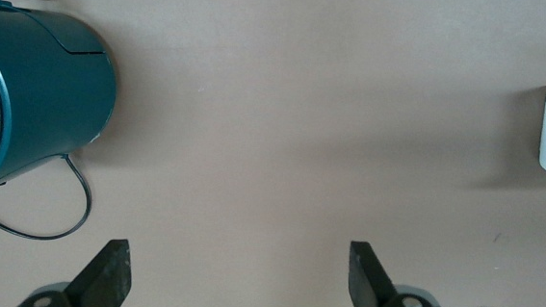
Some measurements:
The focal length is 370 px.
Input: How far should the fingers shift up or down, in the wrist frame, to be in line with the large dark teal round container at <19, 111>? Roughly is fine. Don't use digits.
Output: Up six centimetres.
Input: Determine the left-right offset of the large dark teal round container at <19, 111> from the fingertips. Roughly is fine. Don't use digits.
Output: Left twenty-three centimetres.
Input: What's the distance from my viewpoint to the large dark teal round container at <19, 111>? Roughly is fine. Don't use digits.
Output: Thirty-seven centimetres.
